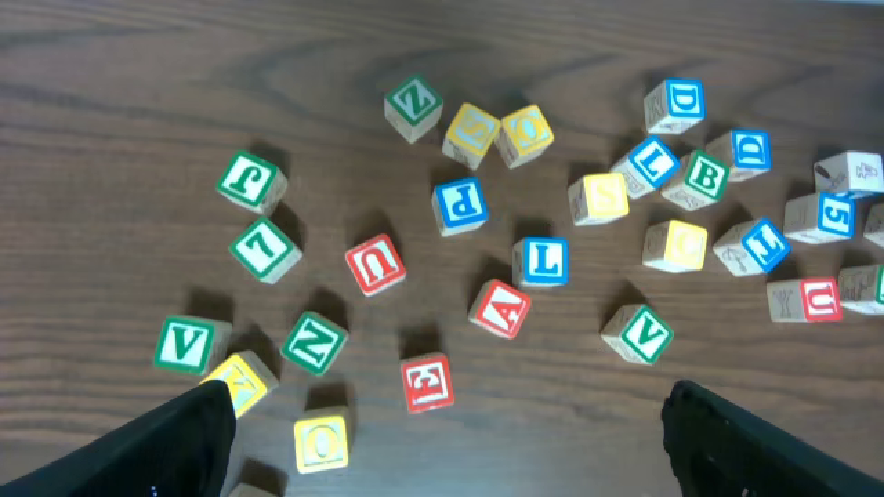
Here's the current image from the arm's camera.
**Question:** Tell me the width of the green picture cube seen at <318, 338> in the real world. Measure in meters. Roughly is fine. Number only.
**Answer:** 0.03

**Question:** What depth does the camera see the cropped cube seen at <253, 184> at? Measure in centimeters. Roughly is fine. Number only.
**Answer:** 28

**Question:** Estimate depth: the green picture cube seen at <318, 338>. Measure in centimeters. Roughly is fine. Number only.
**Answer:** 27

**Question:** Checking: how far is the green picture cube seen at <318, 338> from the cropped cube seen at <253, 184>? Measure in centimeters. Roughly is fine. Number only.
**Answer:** 11

